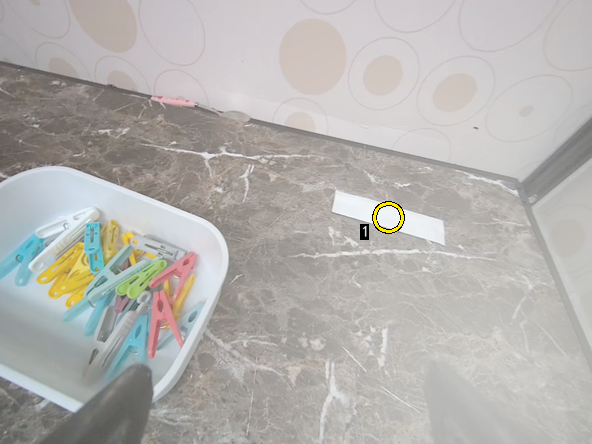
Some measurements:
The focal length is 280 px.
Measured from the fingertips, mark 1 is 34 cm away.
